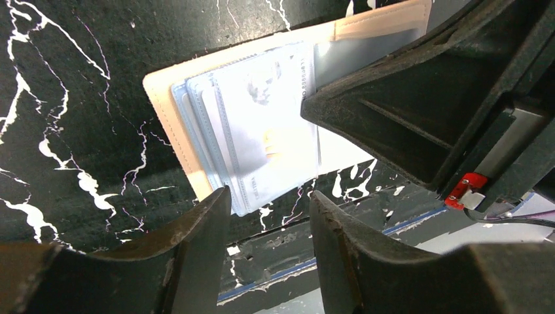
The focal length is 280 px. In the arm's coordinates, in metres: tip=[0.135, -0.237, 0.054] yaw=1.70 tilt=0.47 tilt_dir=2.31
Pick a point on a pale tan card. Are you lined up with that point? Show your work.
Pale tan card: pixel (401, 16)
Spot straight below the gripper: (249, 162)
Offset right in the image ≈ 0.097 m
Offset up in the image ≈ 0.075 m
Image right, in the arm's axes = (cos(yaw), sin(yaw)) = (cos(1.70), sin(1.70)) = (-0.129, 0.992)
Image up, in the arm's axes = (-sin(yaw), cos(yaw)) = (-0.992, -0.129)
Move = offset right × image right + offset up × image up = 0.097 × (-0.129, 0.992) + 0.075 × (-0.992, -0.129) = (-0.087, 0.087) m
Goal = tip + move = (0.135, -0.237) + (-0.087, 0.087) = (0.048, -0.150) m
Length of the move = √((-0.087)² + 0.087²) = 0.123 m
Lined up (within 0.02 m)? 0.123 ≥ 0.02, so no
